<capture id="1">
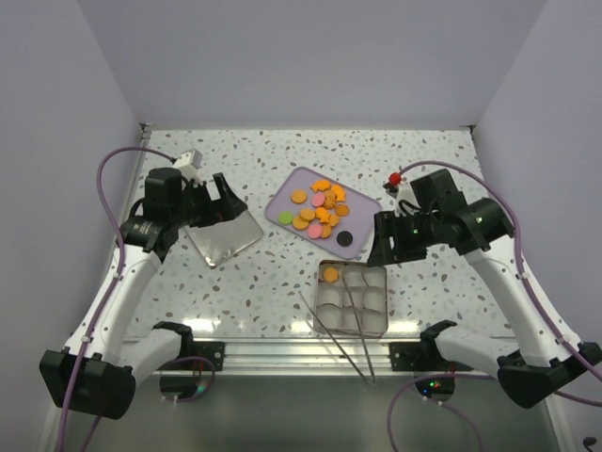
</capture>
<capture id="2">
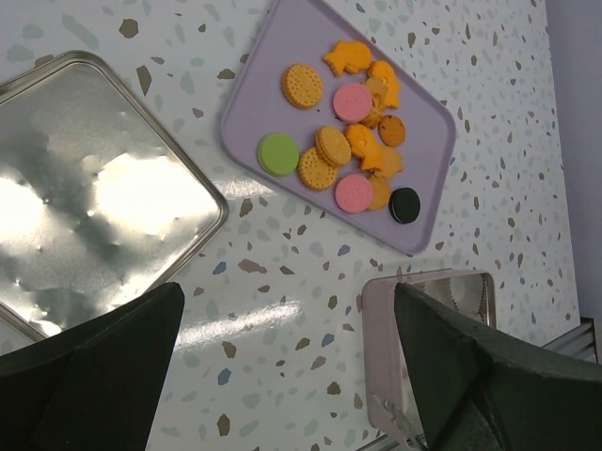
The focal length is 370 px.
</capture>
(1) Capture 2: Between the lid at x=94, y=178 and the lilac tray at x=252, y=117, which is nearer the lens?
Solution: The lid.
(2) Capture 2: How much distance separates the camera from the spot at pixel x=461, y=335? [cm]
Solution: 9.0 centimetres.
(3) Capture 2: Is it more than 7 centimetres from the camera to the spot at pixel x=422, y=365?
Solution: Yes.
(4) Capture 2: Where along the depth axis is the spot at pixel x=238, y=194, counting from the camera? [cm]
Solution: 36.5 centimetres.
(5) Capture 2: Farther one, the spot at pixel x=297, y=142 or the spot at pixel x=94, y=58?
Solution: The spot at pixel x=297, y=142.
